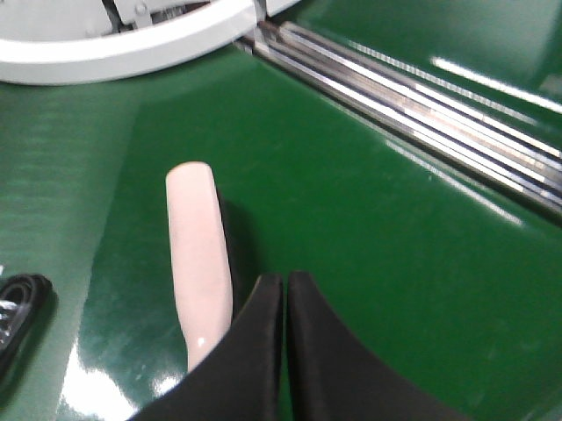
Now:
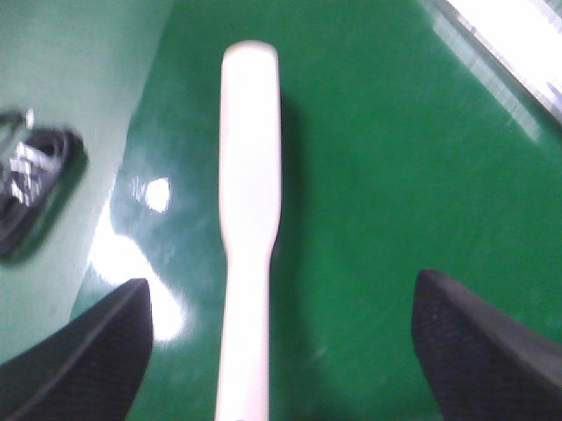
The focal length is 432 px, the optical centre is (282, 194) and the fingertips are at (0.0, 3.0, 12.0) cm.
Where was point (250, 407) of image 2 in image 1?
out of view
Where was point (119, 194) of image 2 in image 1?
[88, 326]
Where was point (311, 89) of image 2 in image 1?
[253, 192]
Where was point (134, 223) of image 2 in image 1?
[104, 350]
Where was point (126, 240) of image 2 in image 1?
[97, 369]
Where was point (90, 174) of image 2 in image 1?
[59, 314]
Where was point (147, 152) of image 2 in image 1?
[111, 282]
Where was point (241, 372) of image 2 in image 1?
out of view
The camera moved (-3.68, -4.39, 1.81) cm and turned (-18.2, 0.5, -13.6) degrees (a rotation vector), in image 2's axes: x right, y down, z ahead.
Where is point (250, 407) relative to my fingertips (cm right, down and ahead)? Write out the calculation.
In image 1: out of view, so can't triangulate
Depth ~ 19.8 cm
Right of the camera = (x - centre x) * depth / focal length = (250 - 282) * 19.8 / 432 = -1.5 cm
Down from the camera = (y - centre y) * depth / focal length = (407 - 194) * 19.8 / 432 = 9.8 cm
Offset = (right, down, depth) - fingertips = (-1.5, 9.8, 19.8) - (0.0, 3.0, 12.0) = (-1.5, 6.8, 7.8) cm
Is that point where the fingertips would close? no
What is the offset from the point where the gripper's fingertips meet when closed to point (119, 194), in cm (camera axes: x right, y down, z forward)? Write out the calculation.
In image 1: (88, 326)
Lens distortion: small
Corrected for the turn = (88, 326) rotated by (18.2, -0.5, 13.6) degrees = (80, 138)
Shift in y = 138 - 194 = -56 px
Pixels from centre = 138 - 194 = -56 px
Depth = (focal length * move down - pixels from centre * move ahead) / shift = (432 * (-4.39) - (-56) * 1.81) / (-56) = (-1896.48 - (-101.36)) / (-56) = -1795.12 / (-56) = 32.1 cm
Right of the camera = (x - centre x) * depth / focal length = (119 - 282) * 32.1 / 432 = -12.1 cm
Down from the camera = (y - centre y) * depth / focal length = (194 - 194) * 32.1 / 432 = 0.0 cm
Offset = (right, down, depth) - fingertips = (-12.1, 0.0, 32.1) - (0.0, 3.0, 12.0) = (-12.1, -3.0, 20.1) cm
Is that point where the fingertips would close? no
